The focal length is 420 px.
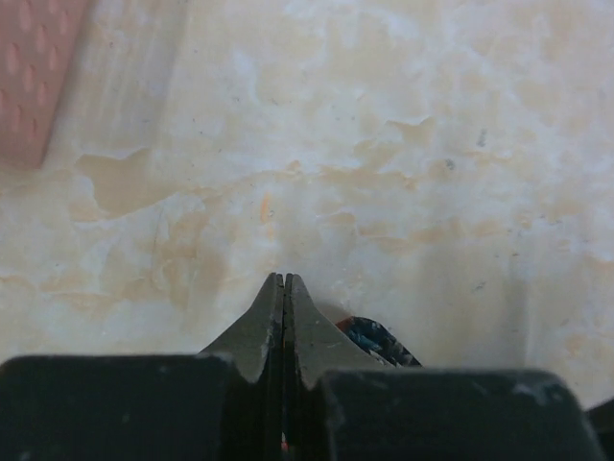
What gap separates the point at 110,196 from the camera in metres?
0.18

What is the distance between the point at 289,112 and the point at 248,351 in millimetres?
146

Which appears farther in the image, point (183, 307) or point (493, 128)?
point (493, 128)

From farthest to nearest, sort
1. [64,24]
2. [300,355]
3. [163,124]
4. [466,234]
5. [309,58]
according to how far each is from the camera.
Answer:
[466,234] → [309,58] → [163,124] → [64,24] → [300,355]

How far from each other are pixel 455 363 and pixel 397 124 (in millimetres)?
130

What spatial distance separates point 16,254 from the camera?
167 mm

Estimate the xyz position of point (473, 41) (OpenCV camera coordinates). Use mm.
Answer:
(92, -105, 235)

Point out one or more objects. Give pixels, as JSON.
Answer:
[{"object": "tie", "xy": [376, 338]}]

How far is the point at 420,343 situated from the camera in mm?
218

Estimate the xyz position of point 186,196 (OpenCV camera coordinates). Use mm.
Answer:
(-56, -16, 188)

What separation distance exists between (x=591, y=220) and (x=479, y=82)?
0.352ft

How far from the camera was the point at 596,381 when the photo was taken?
25.0 centimetres

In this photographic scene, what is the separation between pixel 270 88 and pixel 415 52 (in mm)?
84

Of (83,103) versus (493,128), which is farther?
(493,128)

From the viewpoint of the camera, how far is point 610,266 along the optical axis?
0.839 feet

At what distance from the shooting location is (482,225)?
9.12 inches

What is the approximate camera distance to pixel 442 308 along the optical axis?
0.731ft

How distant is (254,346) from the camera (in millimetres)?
85
